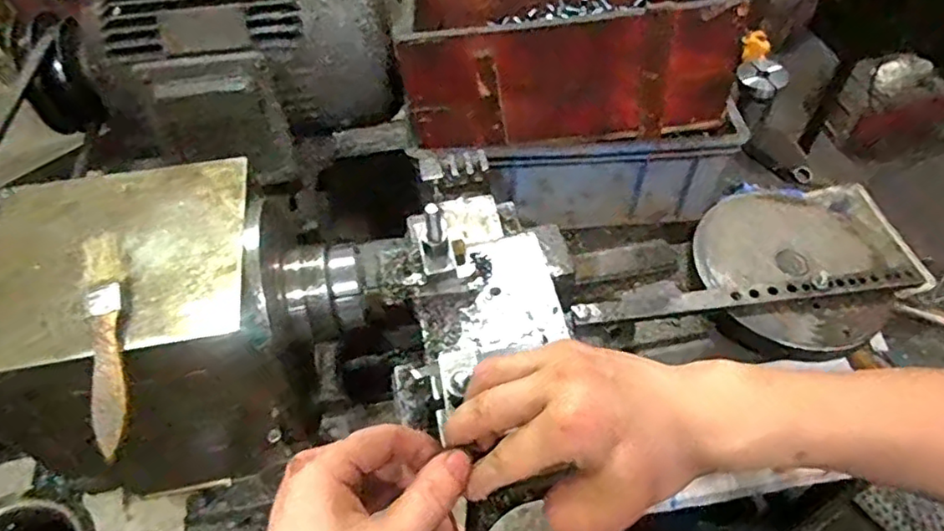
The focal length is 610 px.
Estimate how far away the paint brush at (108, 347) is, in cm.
35.4
